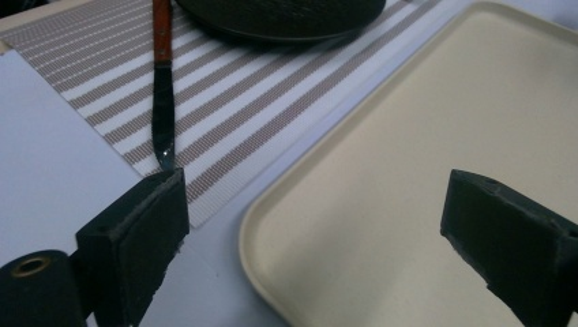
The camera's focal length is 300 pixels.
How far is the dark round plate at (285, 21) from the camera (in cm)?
25.7
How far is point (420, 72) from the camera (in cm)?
25.2
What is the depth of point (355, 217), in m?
0.171
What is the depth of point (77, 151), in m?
0.185
